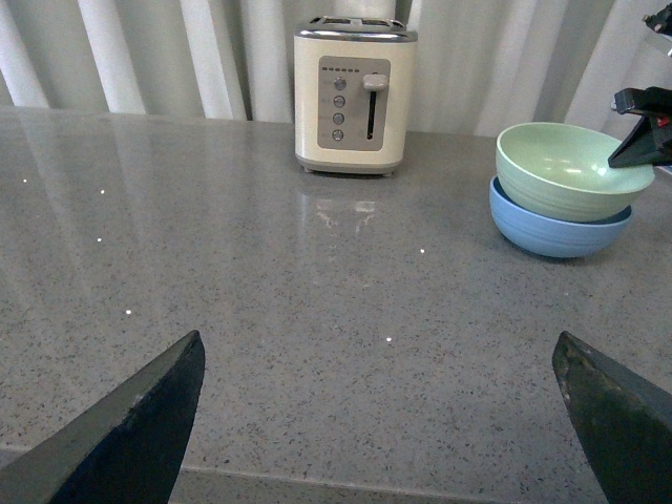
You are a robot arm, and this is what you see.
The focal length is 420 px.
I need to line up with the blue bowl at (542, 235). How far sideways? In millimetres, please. My estimate is 182 millimetres right.
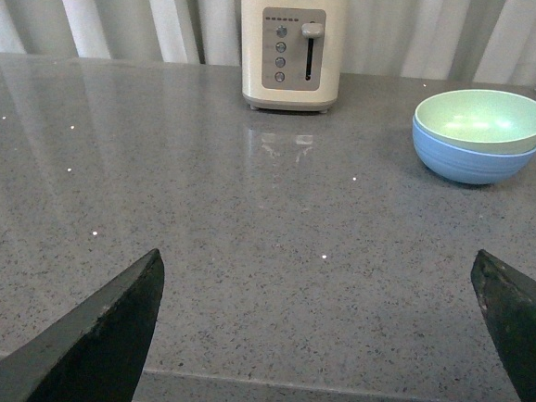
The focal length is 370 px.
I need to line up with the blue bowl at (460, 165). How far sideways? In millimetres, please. My estimate is 181 millimetres right.
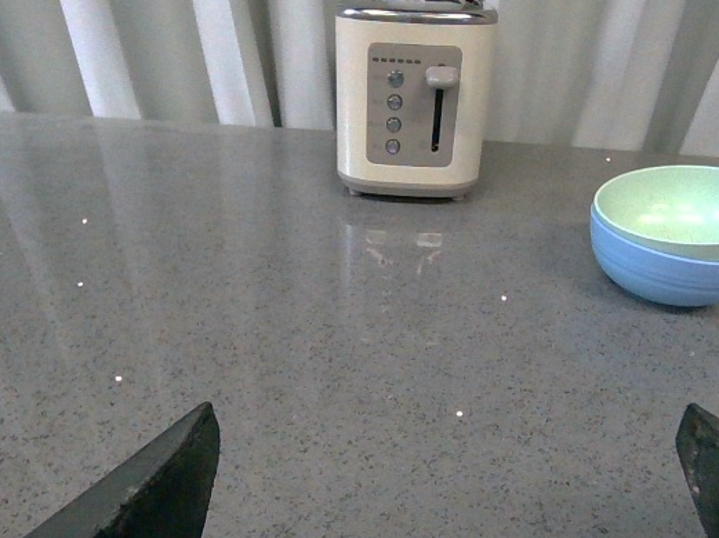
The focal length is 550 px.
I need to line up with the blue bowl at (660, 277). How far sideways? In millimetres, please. My estimate is 182 millimetres right.
